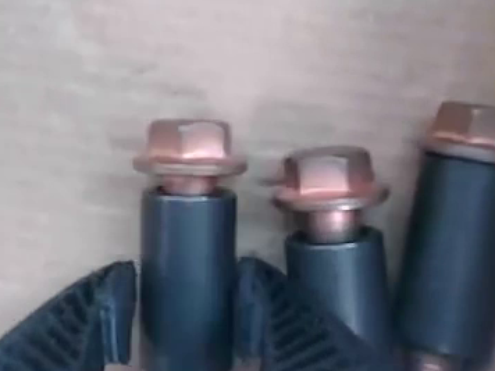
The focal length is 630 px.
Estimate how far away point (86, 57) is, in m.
0.138
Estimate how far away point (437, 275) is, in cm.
12.8
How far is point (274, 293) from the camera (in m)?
0.112
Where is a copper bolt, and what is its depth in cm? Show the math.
Pixel: (328, 185)
Endpoints: (298, 151), (360, 220)
Size in the image = √((360 − 298)² + (220 − 151)²) = 93 px
Actual size ≈ 1.8 cm
Depth = focal length × actual size / size in the image = 630 × 1.8 / 93 = 12.2 cm
